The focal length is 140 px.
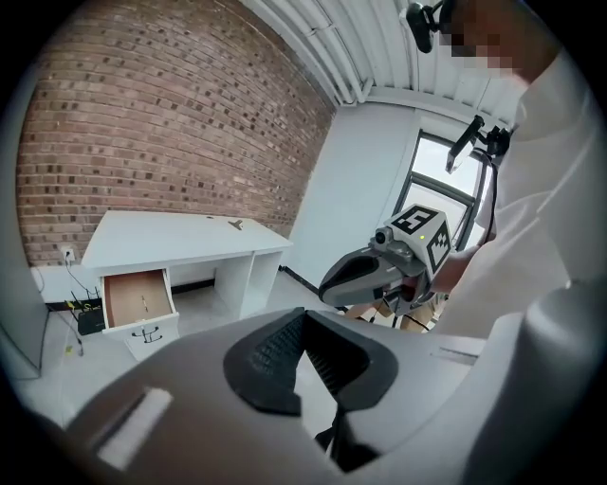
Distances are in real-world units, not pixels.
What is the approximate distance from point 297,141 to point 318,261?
151.0 centimetres

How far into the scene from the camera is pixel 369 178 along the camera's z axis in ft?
4.953

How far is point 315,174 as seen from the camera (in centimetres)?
187.4

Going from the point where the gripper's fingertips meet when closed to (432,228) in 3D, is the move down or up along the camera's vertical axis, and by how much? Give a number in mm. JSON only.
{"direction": "up", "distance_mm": 69}

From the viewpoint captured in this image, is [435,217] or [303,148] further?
[303,148]

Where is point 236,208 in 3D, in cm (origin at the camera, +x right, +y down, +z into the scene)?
(-63.0, -30.3, 126.5)

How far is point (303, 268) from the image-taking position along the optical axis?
203.0cm

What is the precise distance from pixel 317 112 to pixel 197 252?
1.951 metres

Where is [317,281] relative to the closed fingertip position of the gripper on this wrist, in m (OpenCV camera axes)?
(0.182, 0.510, 1.809)

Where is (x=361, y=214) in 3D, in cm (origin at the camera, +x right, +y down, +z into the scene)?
(68.0, -30.8, 158.6)

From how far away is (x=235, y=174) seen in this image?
3.623ft

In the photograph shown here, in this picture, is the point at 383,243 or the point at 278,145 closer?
the point at 383,243

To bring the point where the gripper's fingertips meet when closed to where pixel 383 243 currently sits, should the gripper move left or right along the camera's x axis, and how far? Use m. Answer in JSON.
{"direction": "right", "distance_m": 0.113}

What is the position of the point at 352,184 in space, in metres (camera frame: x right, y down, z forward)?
(0.593, -0.689, 1.622)

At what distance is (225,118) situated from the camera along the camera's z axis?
2.618 ft

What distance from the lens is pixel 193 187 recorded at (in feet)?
2.864

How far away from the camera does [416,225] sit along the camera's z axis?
0.168 metres

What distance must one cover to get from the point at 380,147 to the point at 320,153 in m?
0.807

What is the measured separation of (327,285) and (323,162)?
198.4cm

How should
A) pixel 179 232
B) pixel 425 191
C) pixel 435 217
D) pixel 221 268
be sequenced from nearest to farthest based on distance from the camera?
pixel 435 217 → pixel 179 232 → pixel 221 268 → pixel 425 191

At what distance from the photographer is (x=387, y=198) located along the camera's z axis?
1.423 m

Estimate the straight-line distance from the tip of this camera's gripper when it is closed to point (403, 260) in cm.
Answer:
14.1

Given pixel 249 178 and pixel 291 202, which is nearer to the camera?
pixel 249 178

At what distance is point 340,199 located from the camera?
170.9cm

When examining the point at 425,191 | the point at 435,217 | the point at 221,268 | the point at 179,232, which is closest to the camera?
the point at 435,217

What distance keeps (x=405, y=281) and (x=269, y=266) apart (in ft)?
3.929

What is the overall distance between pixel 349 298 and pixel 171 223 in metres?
1.021
